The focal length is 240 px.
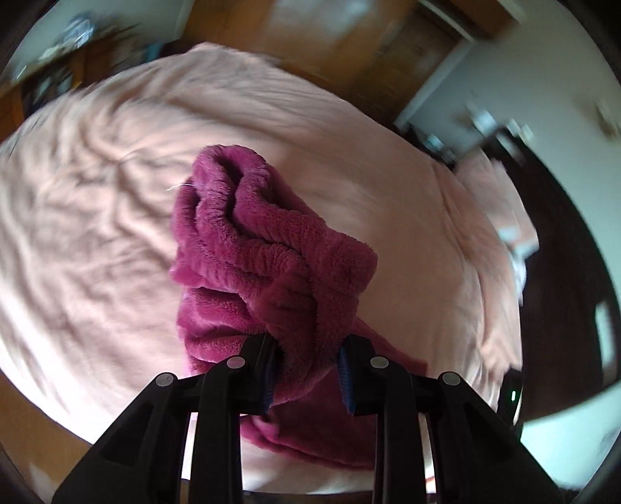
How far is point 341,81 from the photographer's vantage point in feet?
6.780

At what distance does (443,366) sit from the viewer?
0.499 metres

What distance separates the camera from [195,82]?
2.153ft

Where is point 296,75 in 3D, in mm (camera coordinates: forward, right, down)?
(2042, -118, -1960)

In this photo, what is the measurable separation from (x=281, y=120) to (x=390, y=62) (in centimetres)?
279.3

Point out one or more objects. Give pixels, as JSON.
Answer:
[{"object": "bed", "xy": [97, 232]}]

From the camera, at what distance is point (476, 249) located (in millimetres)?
823

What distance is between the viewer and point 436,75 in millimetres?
2071

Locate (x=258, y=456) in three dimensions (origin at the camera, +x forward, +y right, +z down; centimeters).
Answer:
(25.5, -7.2, 29.1)

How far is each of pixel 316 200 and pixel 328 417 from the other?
423 millimetres

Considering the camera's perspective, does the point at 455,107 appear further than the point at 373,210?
Yes

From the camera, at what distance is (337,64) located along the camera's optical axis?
1900 millimetres

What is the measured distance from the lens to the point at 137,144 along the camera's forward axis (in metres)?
0.377

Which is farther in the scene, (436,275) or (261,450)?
(436,275)

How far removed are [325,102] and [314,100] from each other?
0.270 feet

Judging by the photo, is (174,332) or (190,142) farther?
(190,142)

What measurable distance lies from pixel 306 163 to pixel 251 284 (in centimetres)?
51.7

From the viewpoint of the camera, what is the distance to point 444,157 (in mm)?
1603
